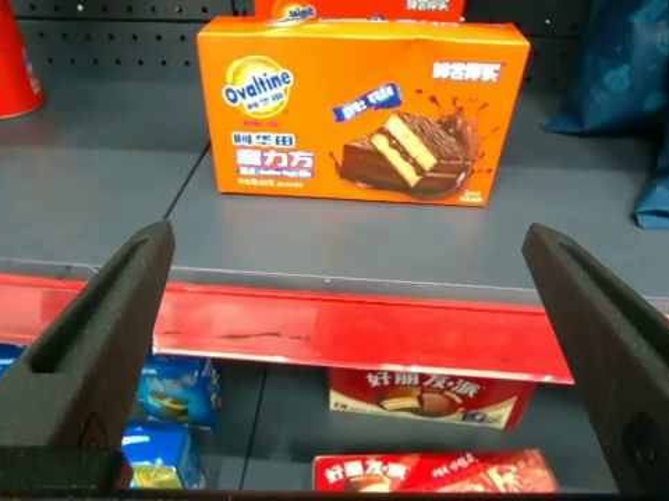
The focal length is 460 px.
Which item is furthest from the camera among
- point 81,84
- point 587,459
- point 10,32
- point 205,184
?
point 587,459

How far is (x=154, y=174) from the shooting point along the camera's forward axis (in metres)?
0.31

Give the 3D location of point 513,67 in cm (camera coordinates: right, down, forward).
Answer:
(9.1, -9.3, 23.3)

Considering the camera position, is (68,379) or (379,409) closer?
(68,379)

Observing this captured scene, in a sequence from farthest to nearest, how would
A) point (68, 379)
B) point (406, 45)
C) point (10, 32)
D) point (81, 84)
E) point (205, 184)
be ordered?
point (81, 84)
point (10, 32)
point (205, 184)
point (406, 45)
point (68, 379)

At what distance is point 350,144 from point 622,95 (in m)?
0.22

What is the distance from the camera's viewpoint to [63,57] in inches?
17.58

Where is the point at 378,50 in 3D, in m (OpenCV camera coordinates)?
(0.022, -0.101, 0.231)

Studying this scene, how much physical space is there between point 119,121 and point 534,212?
0.33 m

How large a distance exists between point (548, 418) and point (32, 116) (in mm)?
685

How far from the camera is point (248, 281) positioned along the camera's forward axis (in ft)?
0.78

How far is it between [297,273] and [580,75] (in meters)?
0.29

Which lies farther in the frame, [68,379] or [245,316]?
[245,316]

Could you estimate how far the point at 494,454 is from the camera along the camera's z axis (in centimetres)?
48.4

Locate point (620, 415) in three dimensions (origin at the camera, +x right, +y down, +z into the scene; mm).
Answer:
(52, 30, 85)

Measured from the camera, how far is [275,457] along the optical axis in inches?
22.40

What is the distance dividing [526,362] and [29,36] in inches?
20.50

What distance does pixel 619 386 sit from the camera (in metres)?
0.09

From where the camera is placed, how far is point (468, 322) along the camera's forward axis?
23.2cm

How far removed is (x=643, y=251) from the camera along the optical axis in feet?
0.86

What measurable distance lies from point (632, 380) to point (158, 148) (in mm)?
335

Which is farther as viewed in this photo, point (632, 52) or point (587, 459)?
point (587, 459)

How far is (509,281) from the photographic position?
0.776ft
